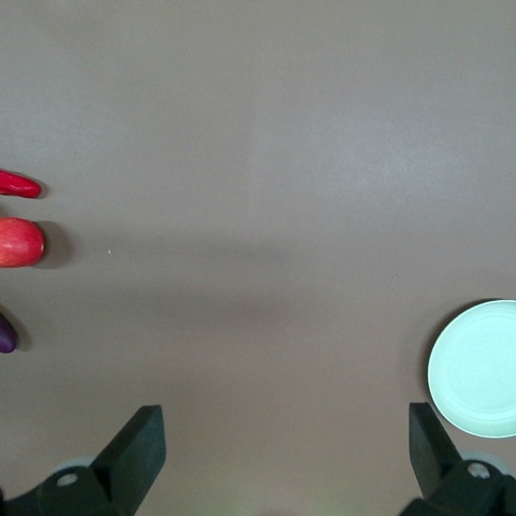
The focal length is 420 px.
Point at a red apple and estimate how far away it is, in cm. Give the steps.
Position in the image: (9, 241)
Edge pixels: (8, 217), (8, 267)
Span in the image = 267 - 217 = 50 px
True span ~ 6.8 cm
Distance from the camera = focal length * true span / span in the image = 420 * 6.8 / 50 = 57.1 cm
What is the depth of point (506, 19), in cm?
58.0
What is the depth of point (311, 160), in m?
0.611
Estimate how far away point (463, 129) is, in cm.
60.4
